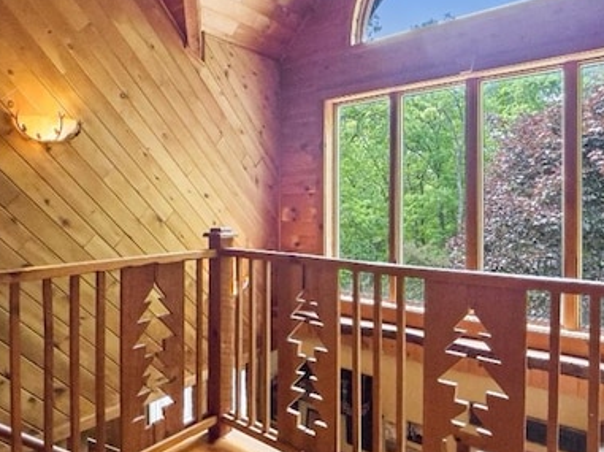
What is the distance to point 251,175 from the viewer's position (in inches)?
171

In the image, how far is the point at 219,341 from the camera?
7.94 feet

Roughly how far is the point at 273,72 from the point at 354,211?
1474 millimetres

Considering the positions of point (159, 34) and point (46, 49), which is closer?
point (46, 49)

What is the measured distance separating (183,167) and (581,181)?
267 centimetres

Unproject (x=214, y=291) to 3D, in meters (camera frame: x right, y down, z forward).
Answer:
(-0.44, 0.33, 2.42)

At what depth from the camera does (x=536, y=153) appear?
3.54 meters

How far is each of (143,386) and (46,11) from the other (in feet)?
7.40

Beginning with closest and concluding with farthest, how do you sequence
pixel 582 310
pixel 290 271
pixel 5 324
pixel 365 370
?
pixel 290 271
pixel 5 324
pixel 582 310
pixel 365 370

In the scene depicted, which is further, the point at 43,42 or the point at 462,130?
the point at 462,130

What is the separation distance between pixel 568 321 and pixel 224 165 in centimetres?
270

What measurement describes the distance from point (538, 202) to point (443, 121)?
910 mm

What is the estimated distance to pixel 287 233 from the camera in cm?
465

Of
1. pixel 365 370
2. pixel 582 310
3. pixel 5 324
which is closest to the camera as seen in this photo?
pixel 5 324

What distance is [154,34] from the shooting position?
3.47 meters

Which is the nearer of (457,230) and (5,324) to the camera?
(5,324)

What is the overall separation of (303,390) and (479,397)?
78.9 inches

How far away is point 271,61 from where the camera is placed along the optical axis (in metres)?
4.58

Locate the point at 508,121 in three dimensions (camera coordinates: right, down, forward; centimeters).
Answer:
(141, -71, 365)

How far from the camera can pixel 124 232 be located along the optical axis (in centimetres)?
327

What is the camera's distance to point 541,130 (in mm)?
3524

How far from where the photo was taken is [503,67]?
11.7 ft

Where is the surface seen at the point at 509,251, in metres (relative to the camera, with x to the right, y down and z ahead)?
(1.43, 0.19, 3.62)
